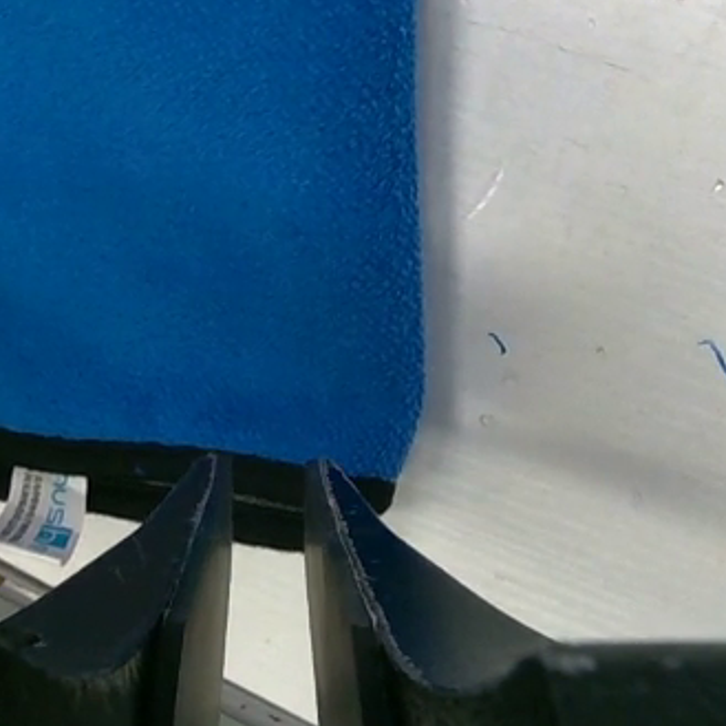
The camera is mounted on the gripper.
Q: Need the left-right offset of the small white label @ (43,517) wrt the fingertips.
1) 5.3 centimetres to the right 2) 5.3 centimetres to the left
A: 2
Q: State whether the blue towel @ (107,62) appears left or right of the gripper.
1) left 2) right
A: 1
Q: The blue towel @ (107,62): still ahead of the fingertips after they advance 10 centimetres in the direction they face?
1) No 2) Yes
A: 1
